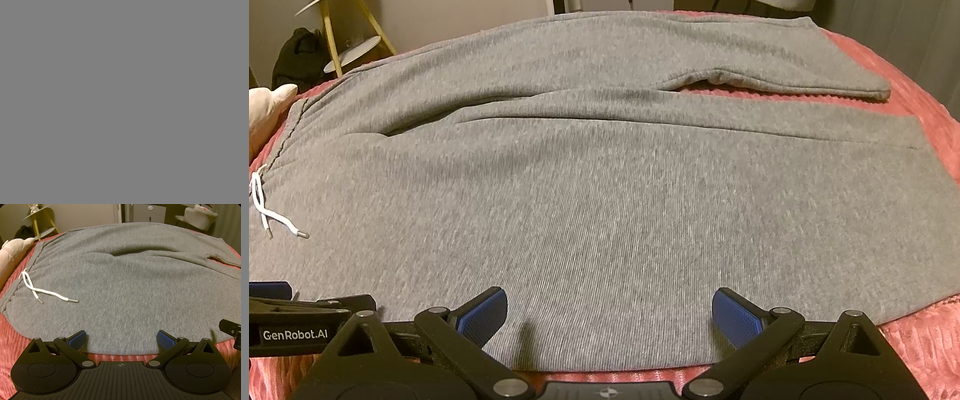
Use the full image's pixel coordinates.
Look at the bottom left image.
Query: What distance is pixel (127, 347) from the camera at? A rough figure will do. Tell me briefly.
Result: The distance between the lens and pixel (127, 347) is 16 centimeters.
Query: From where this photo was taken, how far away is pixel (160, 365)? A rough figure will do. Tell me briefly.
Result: The photo places pixel (160, 365) at a depth of 6 centimeters.
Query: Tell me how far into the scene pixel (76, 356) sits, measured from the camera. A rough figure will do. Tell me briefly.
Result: The distance between the lens and pixel (76, 356) is 7 centimeters.
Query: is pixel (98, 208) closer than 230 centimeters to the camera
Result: yes
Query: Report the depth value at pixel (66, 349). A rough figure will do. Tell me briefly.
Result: The camera is separated from pixel (66, 349) by 8 centimeters.
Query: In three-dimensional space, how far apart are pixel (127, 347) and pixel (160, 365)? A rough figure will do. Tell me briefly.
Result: Pixel (127, 347) and pixel (160, 365) are 11 centimeters apart.
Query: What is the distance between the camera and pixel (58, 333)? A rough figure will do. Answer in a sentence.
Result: From where the picture was taken, pixel (58, 333) is about 17 centimeters away.
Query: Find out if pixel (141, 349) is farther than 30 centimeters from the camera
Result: no
